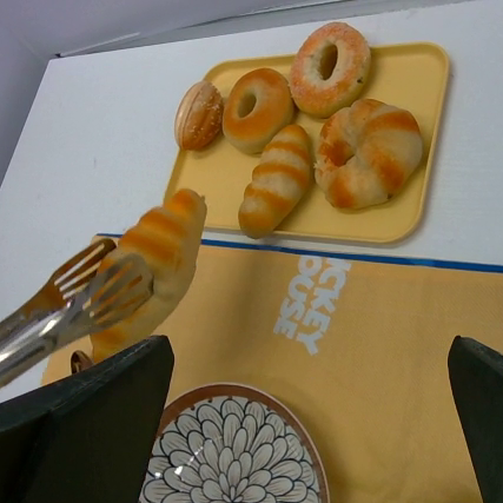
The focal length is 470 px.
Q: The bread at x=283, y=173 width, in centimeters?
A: Approximately 5.7 cm.
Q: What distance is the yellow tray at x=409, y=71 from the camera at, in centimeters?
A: Estimated at 47.7 cm.
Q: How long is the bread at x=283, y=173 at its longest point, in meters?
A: That's around 0.124 m.
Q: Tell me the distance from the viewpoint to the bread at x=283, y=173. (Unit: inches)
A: I'd estimate 17.9 in.
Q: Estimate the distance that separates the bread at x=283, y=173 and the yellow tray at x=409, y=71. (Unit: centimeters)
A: Somewhere around 17.2 cm.
